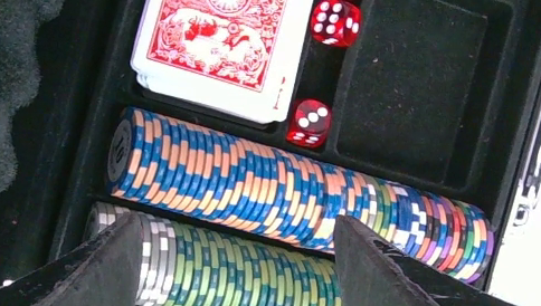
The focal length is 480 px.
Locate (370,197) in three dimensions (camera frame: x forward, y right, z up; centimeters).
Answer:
(21.0, 4.3, -1.9)

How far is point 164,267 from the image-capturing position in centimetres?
19.2

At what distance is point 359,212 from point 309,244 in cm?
2.5

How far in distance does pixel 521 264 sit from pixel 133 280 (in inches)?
8.98

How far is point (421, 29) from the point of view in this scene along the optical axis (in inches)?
9.94

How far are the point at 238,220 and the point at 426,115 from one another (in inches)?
4.58

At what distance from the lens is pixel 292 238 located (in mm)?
210

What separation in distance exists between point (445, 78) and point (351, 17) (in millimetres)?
66

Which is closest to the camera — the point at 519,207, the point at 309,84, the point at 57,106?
the point at 57,106

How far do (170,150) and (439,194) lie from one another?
0.425 feet

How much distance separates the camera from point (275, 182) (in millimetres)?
201

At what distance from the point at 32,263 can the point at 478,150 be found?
20.9 cm

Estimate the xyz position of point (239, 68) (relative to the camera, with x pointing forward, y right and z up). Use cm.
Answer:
(21.3, -1.4, 3.7)

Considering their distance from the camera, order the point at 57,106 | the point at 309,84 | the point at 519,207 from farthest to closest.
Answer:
the point at 519,207
the point at 309,84
the point at 57,106

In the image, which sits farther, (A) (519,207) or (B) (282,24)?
(A) (519,207)

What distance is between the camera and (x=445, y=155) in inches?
10.02

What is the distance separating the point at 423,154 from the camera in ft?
0.828

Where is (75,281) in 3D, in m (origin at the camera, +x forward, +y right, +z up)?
(0.089, -0.038, -0.025)

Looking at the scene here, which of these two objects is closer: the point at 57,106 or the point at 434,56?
the point at 57,106

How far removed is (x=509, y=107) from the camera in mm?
235

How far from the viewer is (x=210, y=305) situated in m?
0.198

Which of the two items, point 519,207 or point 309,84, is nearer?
point 309,84

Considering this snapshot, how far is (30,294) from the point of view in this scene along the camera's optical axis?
83 millimetres
